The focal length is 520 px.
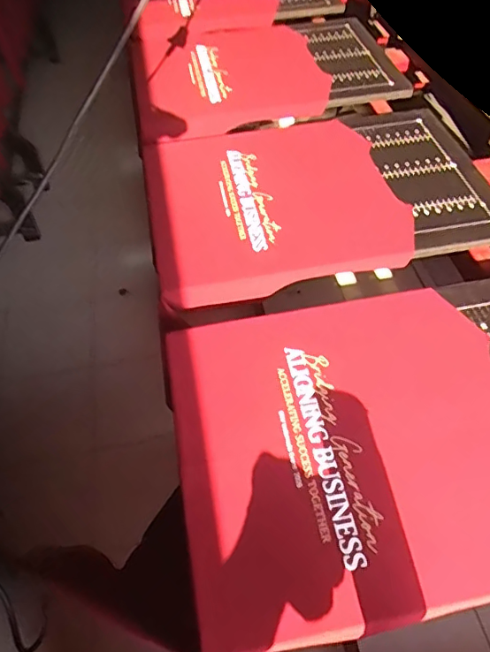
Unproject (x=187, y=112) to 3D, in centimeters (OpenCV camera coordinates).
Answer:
(-12.8, -47.3, 114.5)

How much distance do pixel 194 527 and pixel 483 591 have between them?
30.4 centimetres

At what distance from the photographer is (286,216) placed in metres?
0.897

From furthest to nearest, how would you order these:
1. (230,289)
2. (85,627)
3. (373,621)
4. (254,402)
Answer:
(85,627) > (230,289) > (254,402) > (373,621)

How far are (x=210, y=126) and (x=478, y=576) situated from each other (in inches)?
38.39

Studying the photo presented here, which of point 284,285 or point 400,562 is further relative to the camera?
point 284,285

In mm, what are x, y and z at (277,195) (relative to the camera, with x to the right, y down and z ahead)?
(58, -235, 934)

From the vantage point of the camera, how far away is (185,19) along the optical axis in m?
1.441

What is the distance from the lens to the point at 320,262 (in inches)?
33.05

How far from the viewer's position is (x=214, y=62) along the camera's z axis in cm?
127.3

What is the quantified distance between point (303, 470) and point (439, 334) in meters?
0.282

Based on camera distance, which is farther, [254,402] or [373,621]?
[254,402]

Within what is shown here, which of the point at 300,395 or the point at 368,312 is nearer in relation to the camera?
the point at 300,395

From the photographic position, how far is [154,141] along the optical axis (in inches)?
44.32

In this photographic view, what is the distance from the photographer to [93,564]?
76.3 centimetres

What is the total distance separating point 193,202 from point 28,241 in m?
1.721

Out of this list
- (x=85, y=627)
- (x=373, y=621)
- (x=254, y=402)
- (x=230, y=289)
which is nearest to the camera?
(x=373, y=621)

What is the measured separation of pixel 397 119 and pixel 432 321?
0.562m

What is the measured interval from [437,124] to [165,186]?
0.576 metres

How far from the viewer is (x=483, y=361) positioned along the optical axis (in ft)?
2.262

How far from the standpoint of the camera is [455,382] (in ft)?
2.206

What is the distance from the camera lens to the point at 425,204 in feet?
2.955

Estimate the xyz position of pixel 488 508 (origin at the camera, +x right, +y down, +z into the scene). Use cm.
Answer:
(27.3, 20.5, 58.1)
